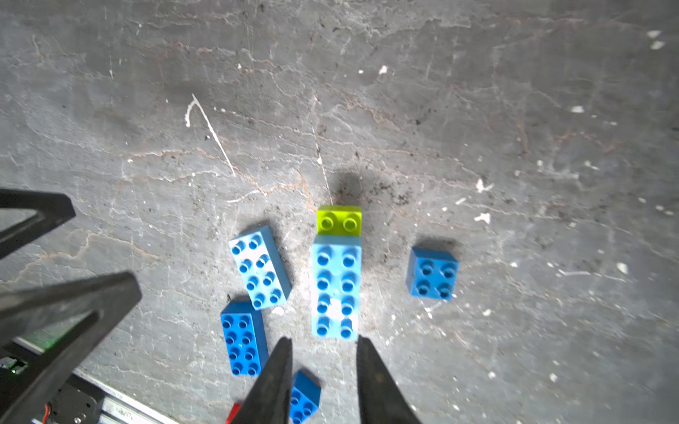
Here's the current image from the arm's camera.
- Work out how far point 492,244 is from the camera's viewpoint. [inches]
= 8
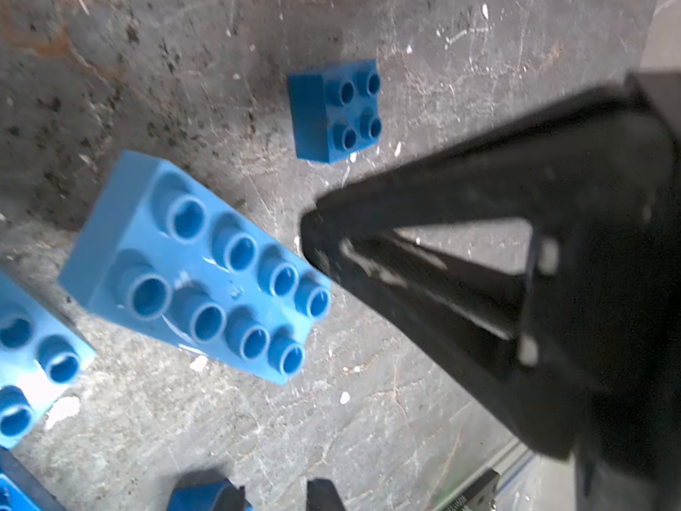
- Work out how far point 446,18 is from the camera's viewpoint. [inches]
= 10
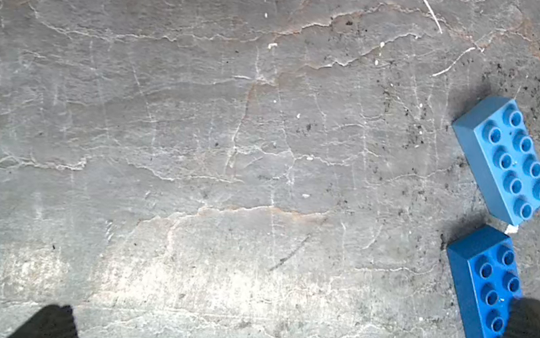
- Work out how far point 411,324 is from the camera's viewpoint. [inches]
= 11
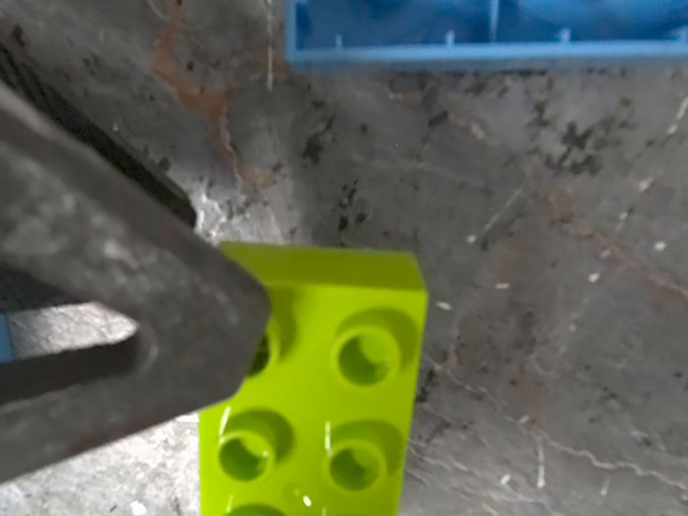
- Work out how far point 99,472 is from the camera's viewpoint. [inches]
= 5
